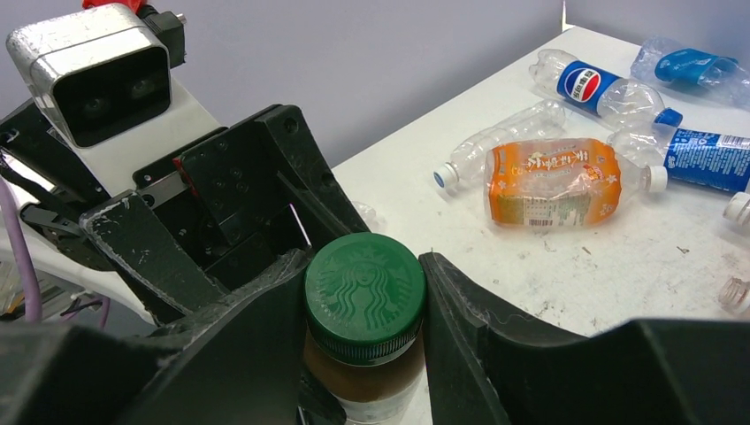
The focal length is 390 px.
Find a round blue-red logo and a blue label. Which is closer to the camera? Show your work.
Round blue-red logo: at (585, 79), depth ≈ 55.6 cm
Blue label: at (707, 159), depth ≈ 41.2 cm
Depths: 41.2 < 55.6
Closer: blue label
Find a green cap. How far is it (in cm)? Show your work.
Pixel: (365, 288)
Opposite edges: (365, 233), (365, 365)
Apparent size = 365 - 233 = 132 px
Physical size ≈ 4.1 cm
Depth = focal length * physical size / apparent size = 390 * 4.1 / 132 = 12.1 cm
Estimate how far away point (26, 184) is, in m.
0.274
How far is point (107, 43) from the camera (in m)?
0.132
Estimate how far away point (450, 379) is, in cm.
9.2
